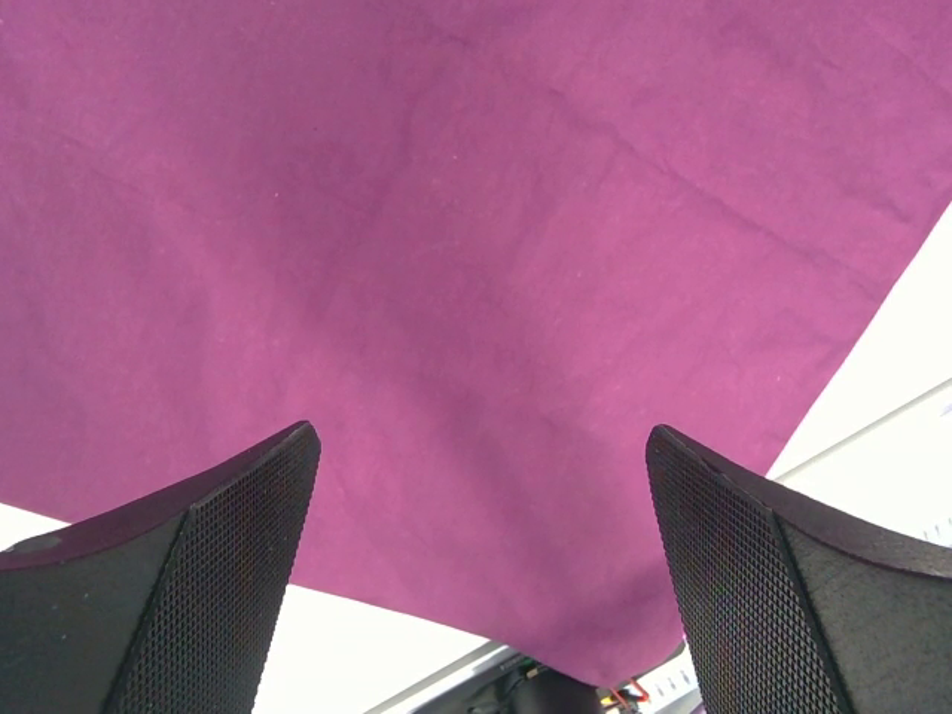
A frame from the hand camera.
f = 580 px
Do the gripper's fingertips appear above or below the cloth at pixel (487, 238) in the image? below
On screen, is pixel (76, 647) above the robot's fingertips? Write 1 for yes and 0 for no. 0
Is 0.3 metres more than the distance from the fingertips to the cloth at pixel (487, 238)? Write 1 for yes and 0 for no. 1
